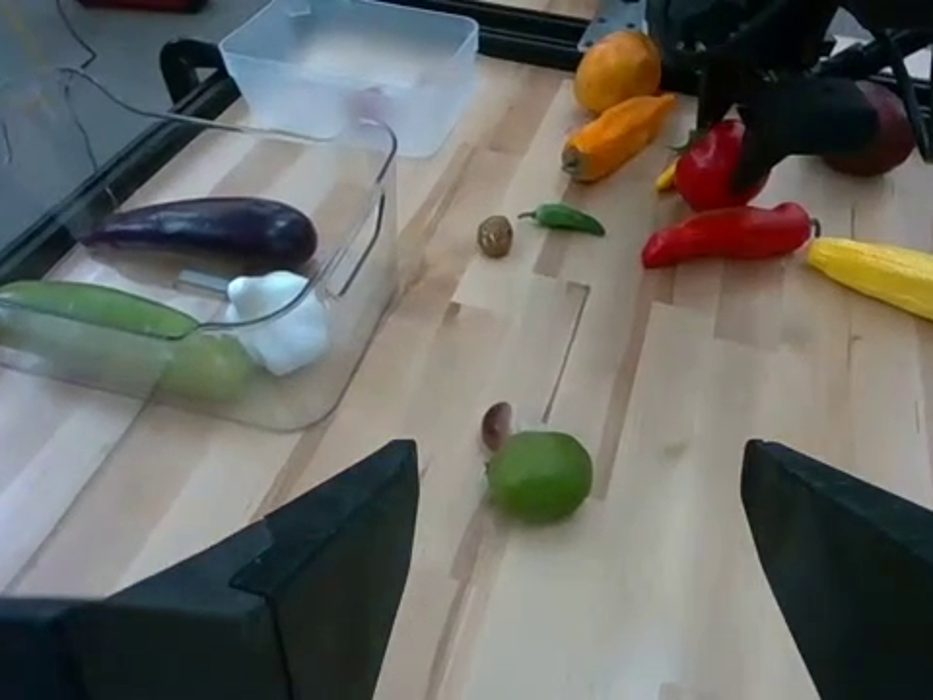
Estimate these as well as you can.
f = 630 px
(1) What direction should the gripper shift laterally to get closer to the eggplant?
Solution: Left
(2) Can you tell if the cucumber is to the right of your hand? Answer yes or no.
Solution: No
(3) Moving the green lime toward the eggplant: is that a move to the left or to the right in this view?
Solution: Left
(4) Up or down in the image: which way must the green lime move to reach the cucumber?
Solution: Up
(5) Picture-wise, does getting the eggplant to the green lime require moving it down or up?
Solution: Down
